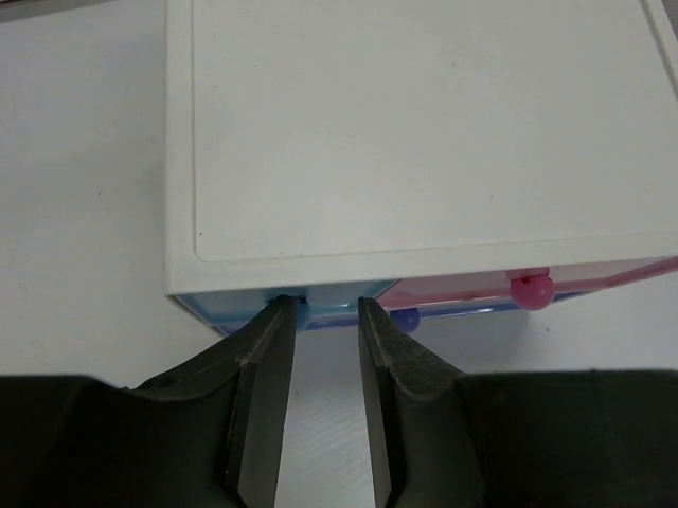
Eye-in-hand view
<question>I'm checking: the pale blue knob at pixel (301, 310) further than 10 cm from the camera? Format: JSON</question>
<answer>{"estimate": true}</answer>
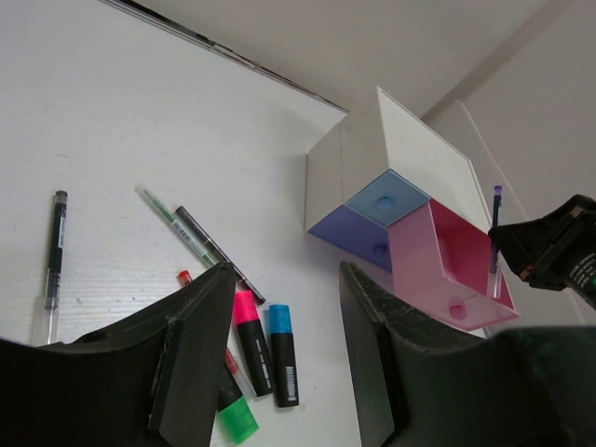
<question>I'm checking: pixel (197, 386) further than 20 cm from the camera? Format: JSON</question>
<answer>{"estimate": false}</answer>
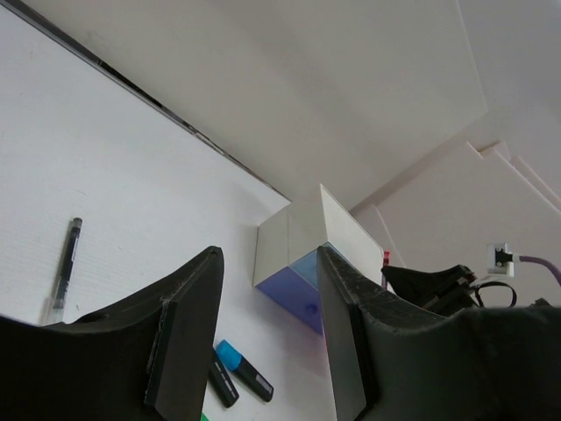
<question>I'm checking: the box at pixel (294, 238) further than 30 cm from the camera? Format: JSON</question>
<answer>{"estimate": true}</answer>
